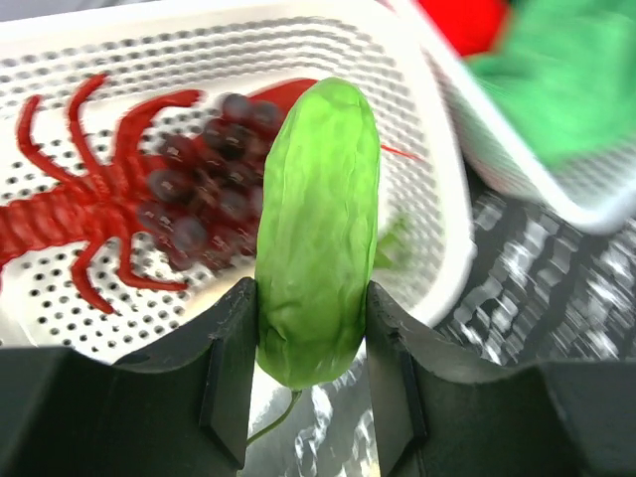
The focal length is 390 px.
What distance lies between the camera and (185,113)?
0.313 meters

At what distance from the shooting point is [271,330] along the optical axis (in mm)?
128

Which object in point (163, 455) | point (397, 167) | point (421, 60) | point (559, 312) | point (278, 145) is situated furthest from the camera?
point (559, 312)

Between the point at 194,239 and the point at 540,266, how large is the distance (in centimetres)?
32.9

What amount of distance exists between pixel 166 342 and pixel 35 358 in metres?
0.053

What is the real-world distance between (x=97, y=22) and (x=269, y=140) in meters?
0.121

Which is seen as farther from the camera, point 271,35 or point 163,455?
point 271,35

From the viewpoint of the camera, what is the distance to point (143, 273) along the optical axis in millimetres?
294

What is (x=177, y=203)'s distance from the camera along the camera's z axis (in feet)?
0.732

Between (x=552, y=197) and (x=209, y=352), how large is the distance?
0.264m

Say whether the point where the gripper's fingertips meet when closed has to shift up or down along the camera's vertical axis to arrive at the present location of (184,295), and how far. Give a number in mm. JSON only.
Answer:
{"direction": "down", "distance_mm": 23}

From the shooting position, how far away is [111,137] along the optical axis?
0.302 meters

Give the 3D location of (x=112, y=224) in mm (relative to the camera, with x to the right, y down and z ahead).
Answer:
(-141, -12, 262)

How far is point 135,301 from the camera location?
0.299m

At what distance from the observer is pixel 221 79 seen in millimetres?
307

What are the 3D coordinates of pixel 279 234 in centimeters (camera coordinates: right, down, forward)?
(-1.3, -0.3, 12.9)

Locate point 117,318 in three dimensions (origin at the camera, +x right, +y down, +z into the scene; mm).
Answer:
(-155, 59, 296)

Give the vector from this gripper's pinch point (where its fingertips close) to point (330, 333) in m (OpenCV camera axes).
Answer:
(0.006, 0.011, -0.020)

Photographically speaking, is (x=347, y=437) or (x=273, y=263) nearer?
(x=273, y=263)

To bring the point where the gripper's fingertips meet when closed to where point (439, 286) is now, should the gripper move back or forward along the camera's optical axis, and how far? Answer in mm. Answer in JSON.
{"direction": "forward", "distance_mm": 115}

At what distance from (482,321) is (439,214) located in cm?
14.5

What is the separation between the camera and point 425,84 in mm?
263

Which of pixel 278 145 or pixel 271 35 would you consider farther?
pixel 271 35

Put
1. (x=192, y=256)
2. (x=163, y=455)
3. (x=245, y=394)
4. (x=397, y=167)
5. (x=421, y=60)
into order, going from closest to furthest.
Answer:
1. (x=163, y=455)
2. (x=245, y=394)
3. (x=192, y=256)
4. (x=421, y=60)
5. (x=397, y=167)

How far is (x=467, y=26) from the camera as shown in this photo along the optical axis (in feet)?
0.966

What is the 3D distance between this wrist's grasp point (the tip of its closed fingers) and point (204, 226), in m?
0.101

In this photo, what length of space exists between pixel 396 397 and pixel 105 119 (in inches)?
12.10
